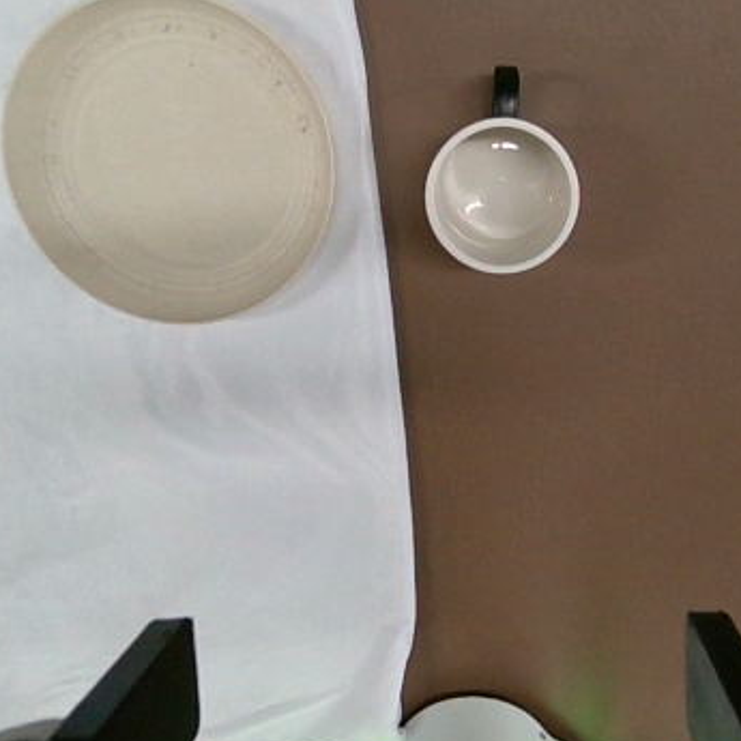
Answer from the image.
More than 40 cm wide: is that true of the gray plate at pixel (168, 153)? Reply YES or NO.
NO.
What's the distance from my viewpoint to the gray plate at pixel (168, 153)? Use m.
0.589 m, roughly.
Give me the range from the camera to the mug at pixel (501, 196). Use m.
Roughly 0.596 m.
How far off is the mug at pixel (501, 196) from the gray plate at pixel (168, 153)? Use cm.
I get 23.9 cm.
